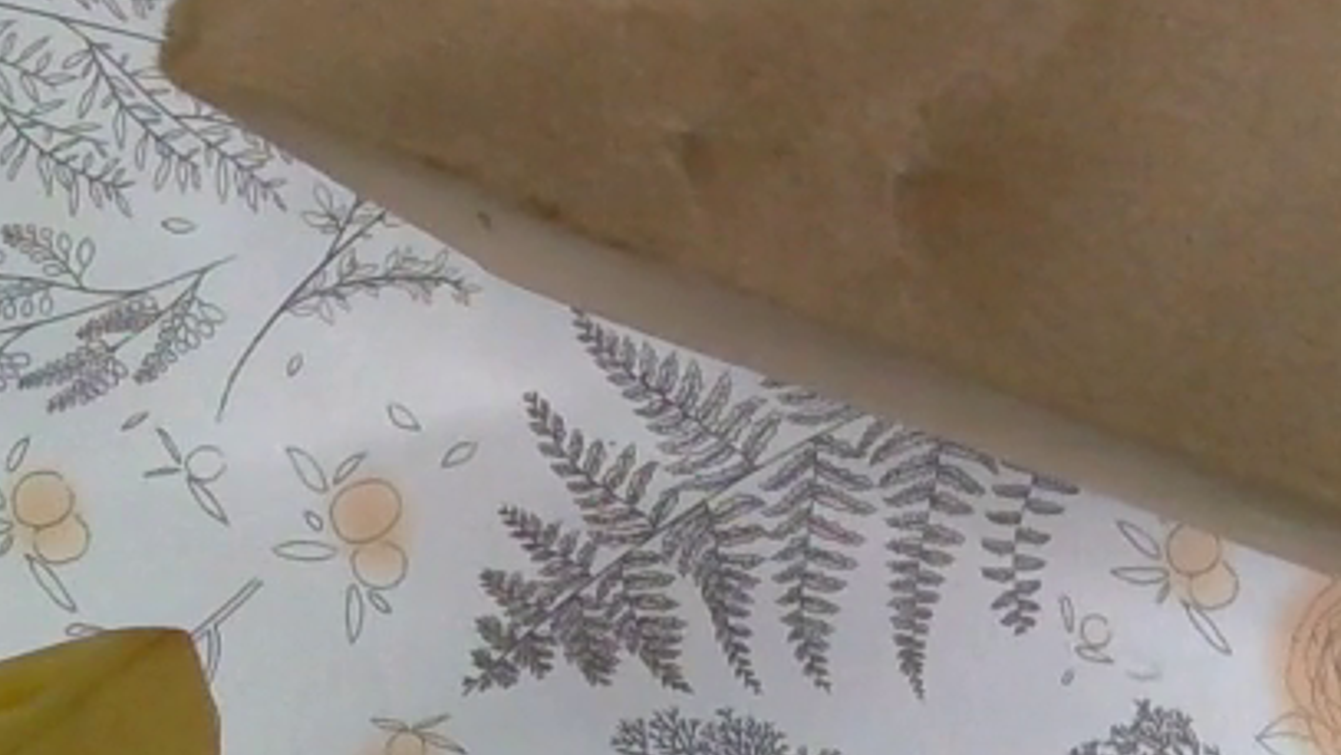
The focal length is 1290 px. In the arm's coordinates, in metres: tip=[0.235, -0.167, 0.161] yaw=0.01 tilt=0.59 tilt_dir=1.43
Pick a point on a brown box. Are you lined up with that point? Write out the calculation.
Brown box: pixel (1174, 123)
Spot straight below the gripper: (707, 499)
Gap right in the picture ~ 0.027 m
Gap up in the picture ~ 0.039 m
Picture right, in the arm's axes = (cos(yaw), sin(yaw)) = (cos(0.01), sin(0.01)) = (1.000, 0.010)
Picture up, in the arm's axes = (-sin(yaw), cos(yaw)) = (-0.010, 1.000)
Move = gap right * picture right + gap up * picture up = 0.027 * (1.000, 0.010) + 0.039 * (-0.010, 1.000) = (0.027, 0.039) m
Target = tip + move = (0.235, -0.167) + (0.027, 0.039) = (0.262, -0.128) m
Length of the move = sqrt(0.027**2 + 0.039**2) = 0.047 m
Lined up (within 0.02 m)? 0.047 >= 0.02, so no
